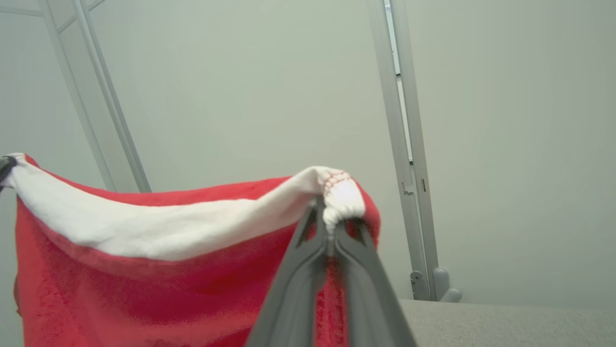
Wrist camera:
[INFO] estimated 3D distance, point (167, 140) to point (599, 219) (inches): 47.7
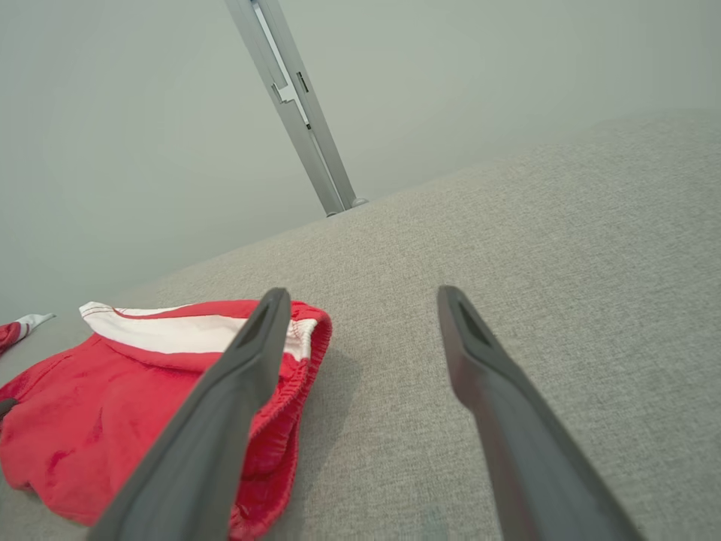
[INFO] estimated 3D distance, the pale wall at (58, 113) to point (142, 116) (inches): 6.1
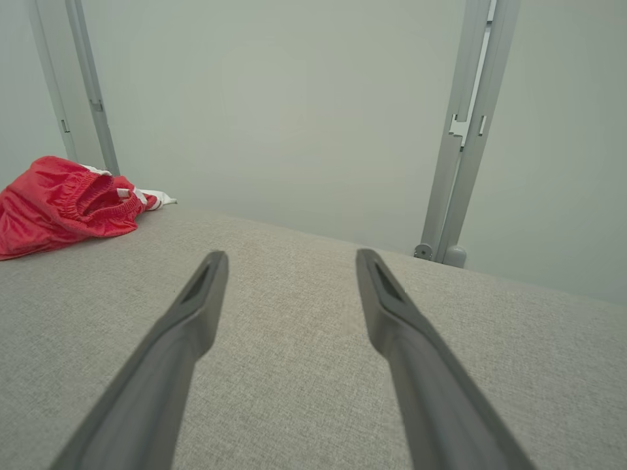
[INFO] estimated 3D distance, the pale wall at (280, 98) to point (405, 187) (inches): 13.0
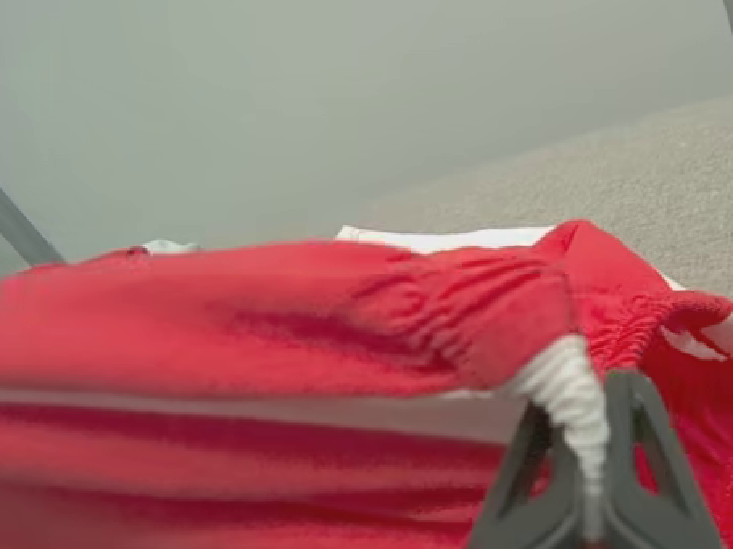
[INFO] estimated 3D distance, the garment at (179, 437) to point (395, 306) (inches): 2.3
